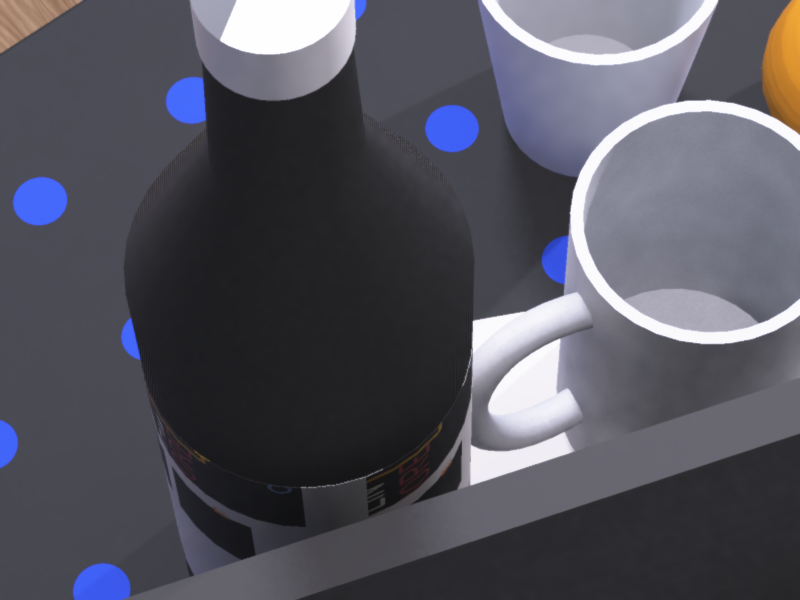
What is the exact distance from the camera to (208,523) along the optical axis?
0.702 meters

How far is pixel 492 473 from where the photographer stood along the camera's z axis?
0.820m

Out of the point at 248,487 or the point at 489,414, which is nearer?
the point at 248,487

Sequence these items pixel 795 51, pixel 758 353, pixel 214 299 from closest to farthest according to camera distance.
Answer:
1. pixel 214 299
2. pixel 758 353
3. pixel 795 51

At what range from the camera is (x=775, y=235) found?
30.93 inches

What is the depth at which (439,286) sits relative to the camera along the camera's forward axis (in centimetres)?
62.5

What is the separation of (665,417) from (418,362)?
15.1cm

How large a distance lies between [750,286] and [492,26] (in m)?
0.103

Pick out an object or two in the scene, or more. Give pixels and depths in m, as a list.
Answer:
- bottle [298, 296]: 0.601 m

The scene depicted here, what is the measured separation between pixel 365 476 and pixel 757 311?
205 millimetres

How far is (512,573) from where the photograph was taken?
2.155ft

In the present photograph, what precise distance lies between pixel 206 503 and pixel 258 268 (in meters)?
0.107

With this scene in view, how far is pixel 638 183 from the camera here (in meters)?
0.774

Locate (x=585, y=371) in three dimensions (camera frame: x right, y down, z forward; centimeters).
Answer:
(4.8, 1.9, 77.1)

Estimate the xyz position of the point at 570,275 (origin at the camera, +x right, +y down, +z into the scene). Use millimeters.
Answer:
(43, -6, 748)

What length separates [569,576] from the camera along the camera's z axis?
672mm

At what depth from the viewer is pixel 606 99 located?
804mm
